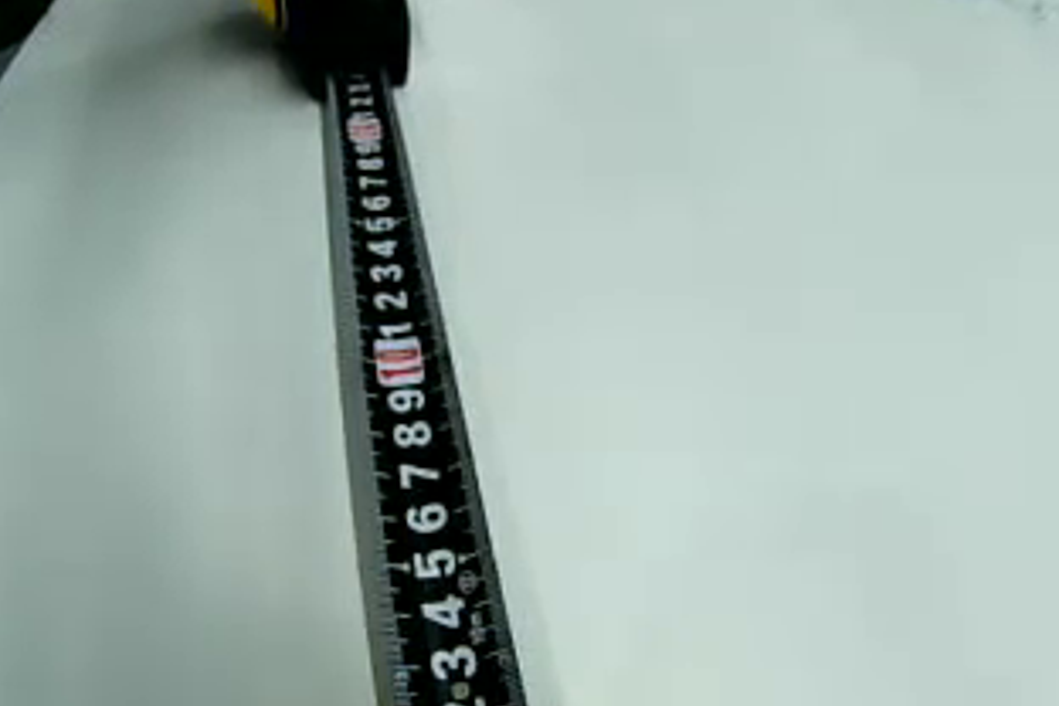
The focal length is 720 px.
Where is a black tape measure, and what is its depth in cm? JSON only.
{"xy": [442, 639], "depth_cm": 12.7}
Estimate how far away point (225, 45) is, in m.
0.30
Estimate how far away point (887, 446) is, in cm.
15.6
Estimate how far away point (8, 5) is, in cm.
108.2
